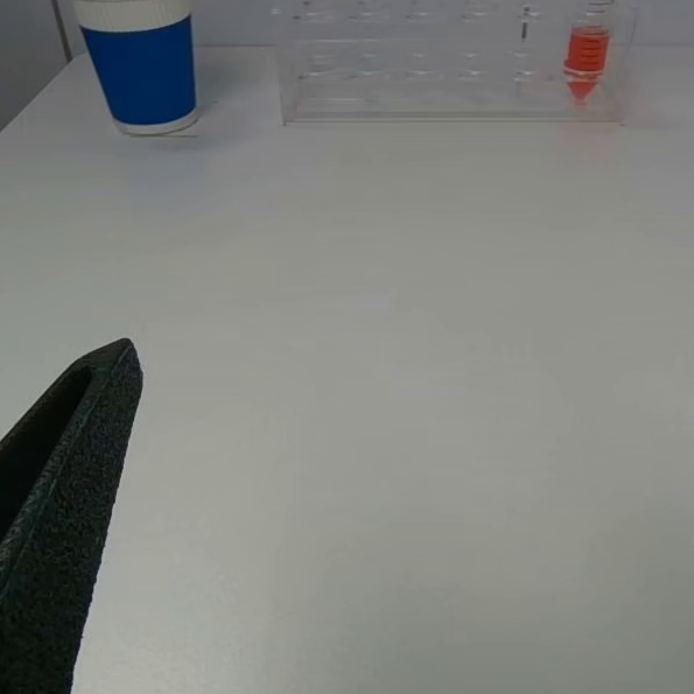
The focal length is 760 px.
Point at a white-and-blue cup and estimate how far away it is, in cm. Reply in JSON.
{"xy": [134, 21], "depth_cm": 46.3}
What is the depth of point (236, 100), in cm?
56.3
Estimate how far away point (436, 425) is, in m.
0.30
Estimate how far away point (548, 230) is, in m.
0.41
